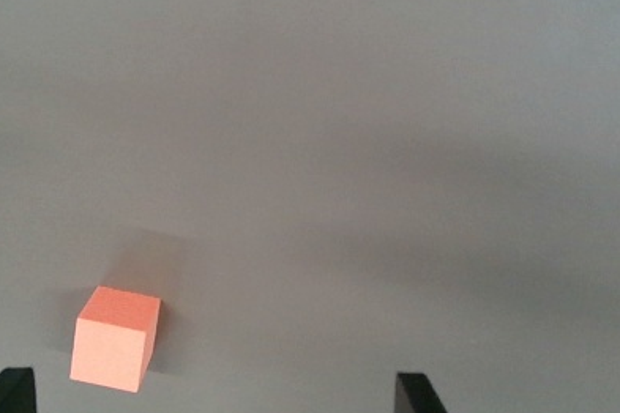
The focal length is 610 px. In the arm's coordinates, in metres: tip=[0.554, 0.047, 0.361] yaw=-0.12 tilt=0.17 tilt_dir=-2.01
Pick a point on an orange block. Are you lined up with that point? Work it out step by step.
Orange block: at (115, 328)
Where the gripper would land: (267, 112)
Offset right in the picture ≈ -0.129 m
Offset up in the picture ≈ -0.178 m
Picture right, in the arm's axes = (cos(yaw), sin(yaw)) = (cos(-0.12), sin(-0.12)) = (0.993, -0.120)
Picture up, in the arm's axes = (-sin(yaw), cos(yaw)) = (0.120, 0.993)
Move = offset right · picture right + offset up · picture up = -0.129 · (0.993, -0.120) + (-0.178) · (0.120, 0.993) = (-0.149, -0.161) m
New position = tip + move = (0.554, 0.047) + (-0.149, -0.161) = (0.405, -0.114) m
Length of the move = √((-0.149)² + (-0.161)²) = 0.219 m
Lined up (within 0.02 m)? 0.219 ≥ 0.02, so no
